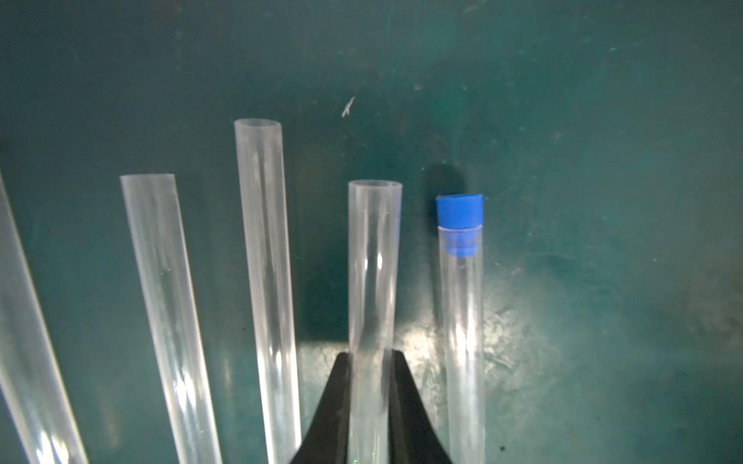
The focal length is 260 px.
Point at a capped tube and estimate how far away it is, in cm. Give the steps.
Position in the image: (463, 321)
Endpoints: (443, 329), (483, 329)
Span in pixels = 483 - 443 = 40 px
Real span ≈ 1.5 cm
Distance = focal length * real span / span in pixels = 260 * 1.5 / 40 = 9.8 cm
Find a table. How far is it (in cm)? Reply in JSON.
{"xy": [602, 121], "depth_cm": 9.4}
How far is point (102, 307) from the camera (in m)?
0.105
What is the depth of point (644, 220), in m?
0.099
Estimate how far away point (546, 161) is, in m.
0.096
